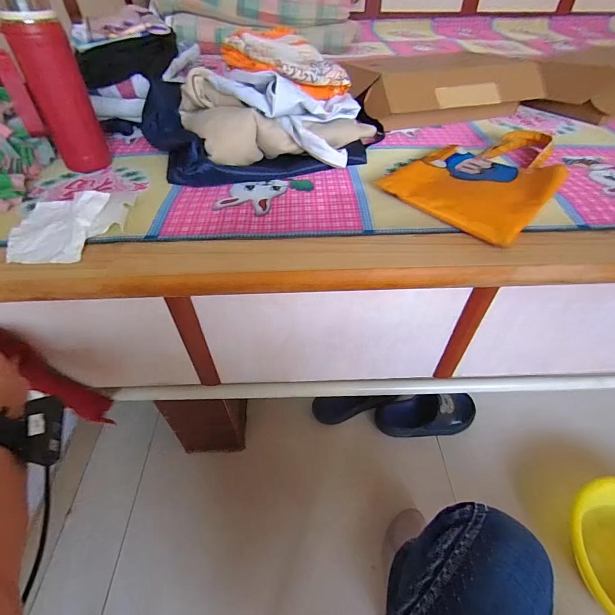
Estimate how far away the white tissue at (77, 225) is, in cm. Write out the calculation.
Endpoints: (7, 261), (134, 193)
Real size ~ 19.6 cm
Size in the image = sqrt((134 - 7)**2 + (261 - 193)**2) = 144 px
Focal length ~ 340 px
Distance from the camera = focal length * real size / size in the image = 340 * 19.6 / 144 = 46.3 cm
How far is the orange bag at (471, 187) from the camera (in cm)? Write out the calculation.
Endpoints: (376, 185), (552, 144)
Real size ~ 29.7 cm
Size in the image = sqrt((552 - 376)**2 + (185 - 144)**2) = 181 px
Distance from the camera = focal length * real size / size in the image = 340 * 29.7 / 181 = 55.8 cm
